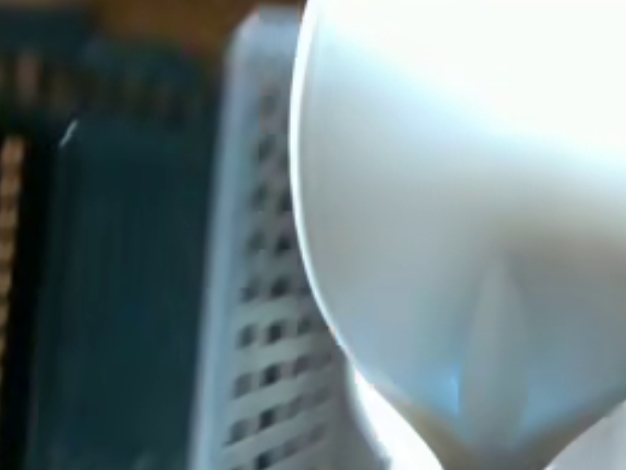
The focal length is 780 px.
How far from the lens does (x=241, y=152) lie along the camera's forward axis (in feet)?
0.70

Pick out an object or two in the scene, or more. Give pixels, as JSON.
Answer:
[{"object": "white spoon", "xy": [509, 164]}]

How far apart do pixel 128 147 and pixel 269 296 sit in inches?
4.68

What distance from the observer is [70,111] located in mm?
311

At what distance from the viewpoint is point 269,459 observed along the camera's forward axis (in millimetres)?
249

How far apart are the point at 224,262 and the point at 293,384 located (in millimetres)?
65

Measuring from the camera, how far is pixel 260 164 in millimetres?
220

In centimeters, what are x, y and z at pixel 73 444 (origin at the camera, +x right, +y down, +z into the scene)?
(-9.2, 8.3, 33.1)

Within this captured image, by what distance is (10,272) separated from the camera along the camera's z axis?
12.44 inches

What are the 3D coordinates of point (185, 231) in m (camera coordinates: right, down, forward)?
(-0.046, -0.001, 0.317)

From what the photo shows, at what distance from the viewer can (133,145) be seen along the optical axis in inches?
12.73

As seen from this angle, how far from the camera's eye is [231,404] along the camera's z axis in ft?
0.73

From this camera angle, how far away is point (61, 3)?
34.8 centimetres
